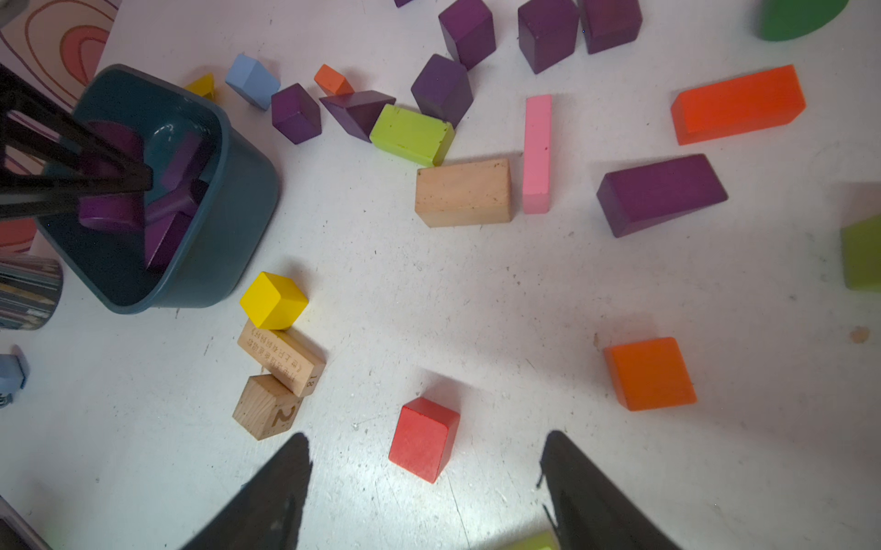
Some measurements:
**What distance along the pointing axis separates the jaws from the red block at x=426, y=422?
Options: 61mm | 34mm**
61mm

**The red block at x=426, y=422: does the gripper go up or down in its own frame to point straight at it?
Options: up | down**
down

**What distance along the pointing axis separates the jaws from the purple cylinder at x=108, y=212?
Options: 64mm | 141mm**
141mm

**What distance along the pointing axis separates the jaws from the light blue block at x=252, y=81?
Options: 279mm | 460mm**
279mm

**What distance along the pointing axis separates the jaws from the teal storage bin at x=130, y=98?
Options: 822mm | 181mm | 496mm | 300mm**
300mm

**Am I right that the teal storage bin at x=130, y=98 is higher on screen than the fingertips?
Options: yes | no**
yes

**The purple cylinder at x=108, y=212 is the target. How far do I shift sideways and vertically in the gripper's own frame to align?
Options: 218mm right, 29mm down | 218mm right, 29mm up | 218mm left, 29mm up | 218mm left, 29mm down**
218mm left, 29mm up

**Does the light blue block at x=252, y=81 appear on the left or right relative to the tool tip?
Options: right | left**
left

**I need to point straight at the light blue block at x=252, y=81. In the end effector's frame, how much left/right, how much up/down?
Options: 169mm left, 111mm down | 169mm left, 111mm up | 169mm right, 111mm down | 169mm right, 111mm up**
169mm left, 111mm up

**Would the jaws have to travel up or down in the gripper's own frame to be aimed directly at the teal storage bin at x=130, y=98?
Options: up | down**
up

